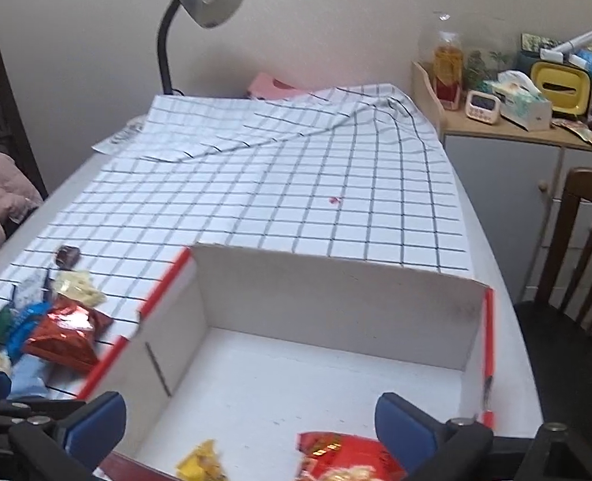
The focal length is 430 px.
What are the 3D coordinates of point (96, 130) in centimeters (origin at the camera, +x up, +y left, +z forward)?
(38.0, 64.1, 127.5)

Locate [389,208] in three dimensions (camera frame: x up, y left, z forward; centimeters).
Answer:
(5.1, -14.3, 65.0)

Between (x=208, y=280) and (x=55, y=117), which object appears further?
(x=55, y=117)

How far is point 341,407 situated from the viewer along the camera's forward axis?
370mm

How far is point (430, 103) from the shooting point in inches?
35.76

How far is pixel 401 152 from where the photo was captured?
2.670 ft

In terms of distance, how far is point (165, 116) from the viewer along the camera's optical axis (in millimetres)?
1022

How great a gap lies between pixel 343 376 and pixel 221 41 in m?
1.03

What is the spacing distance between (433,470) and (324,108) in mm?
969

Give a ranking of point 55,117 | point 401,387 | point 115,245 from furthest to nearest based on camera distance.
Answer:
point 55,117 → point 115,245 → point 401,387

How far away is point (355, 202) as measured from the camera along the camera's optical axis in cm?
67.1

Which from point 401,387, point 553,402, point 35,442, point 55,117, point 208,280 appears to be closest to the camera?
point 35,442

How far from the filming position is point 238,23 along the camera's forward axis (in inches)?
42.55

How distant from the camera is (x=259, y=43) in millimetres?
1110

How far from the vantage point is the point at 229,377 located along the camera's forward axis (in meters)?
0.41

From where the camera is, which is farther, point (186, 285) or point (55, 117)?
point (55, 117)

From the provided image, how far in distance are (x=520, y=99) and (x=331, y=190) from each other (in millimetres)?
531

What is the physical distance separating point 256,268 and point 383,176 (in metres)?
0.41

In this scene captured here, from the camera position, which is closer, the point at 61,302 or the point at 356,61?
the point at 61,302

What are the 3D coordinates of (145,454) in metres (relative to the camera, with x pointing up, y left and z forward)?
(-0.190, 0.134, 0.333)

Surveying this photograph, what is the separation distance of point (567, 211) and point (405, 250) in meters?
0.51

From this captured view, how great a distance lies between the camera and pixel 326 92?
104.4 cm

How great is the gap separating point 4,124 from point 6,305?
3.12 metres
